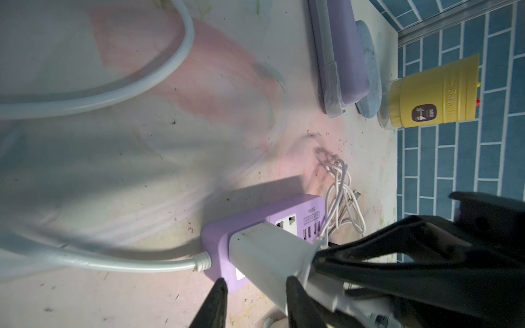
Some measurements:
How far does the purple power strip at (303, 206) sit to either side of the jaws (inches)? Just the number. Count right as positive. 2.1
So how far away from us is the purple power strip at (303, 206) in this picture (inches)? Just the number. 8.2
